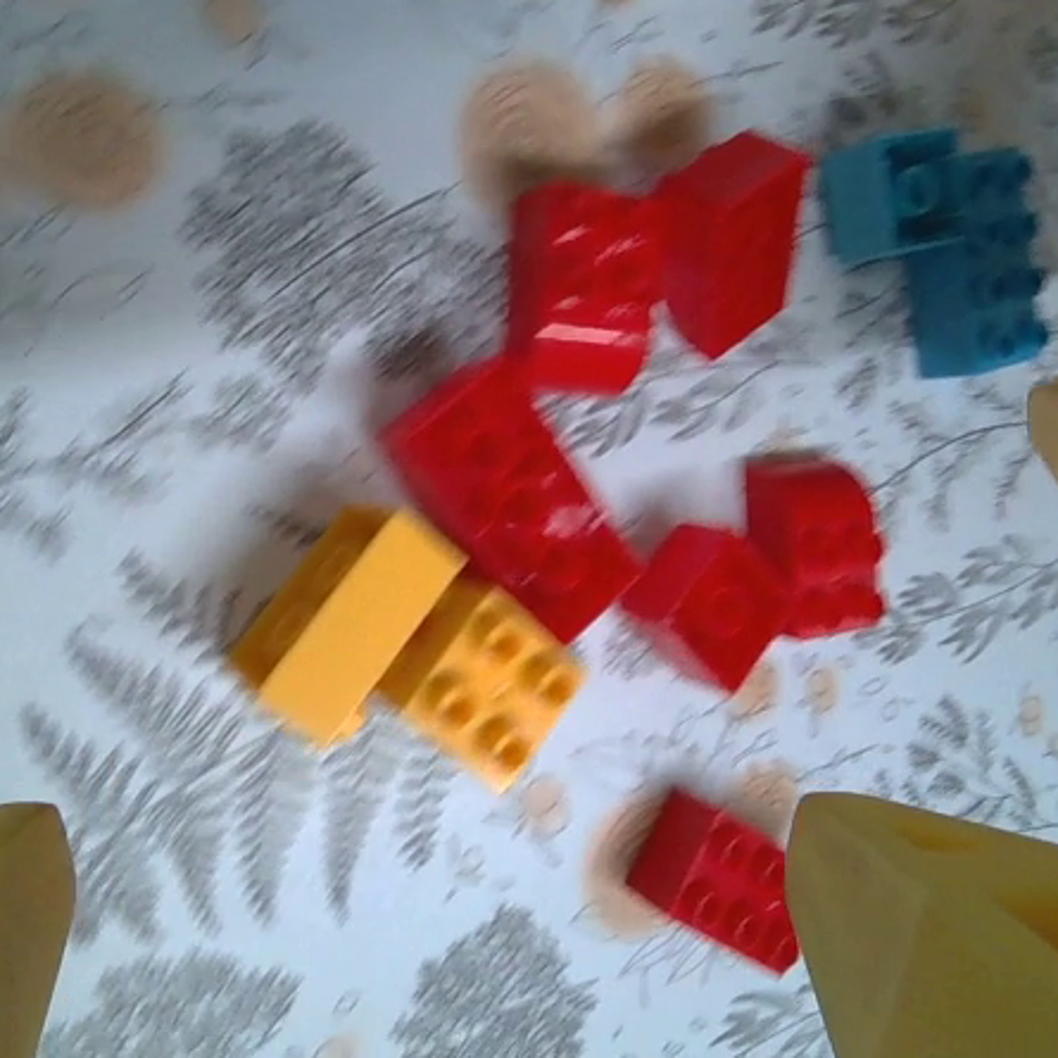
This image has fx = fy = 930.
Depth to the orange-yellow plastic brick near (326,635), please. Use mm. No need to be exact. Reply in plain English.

184 mm from the camera.

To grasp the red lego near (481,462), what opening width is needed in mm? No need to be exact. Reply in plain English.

My estimate is 31 mm.

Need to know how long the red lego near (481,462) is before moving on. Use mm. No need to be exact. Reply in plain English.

It's about 65 mm long.

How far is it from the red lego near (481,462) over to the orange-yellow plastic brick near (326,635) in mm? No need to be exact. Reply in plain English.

My estimate is 53 mm.

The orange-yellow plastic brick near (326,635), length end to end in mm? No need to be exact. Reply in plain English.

About 47 mm.

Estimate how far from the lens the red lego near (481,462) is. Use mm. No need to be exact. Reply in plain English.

The red lego near (481,462) sits about 207 mm away.

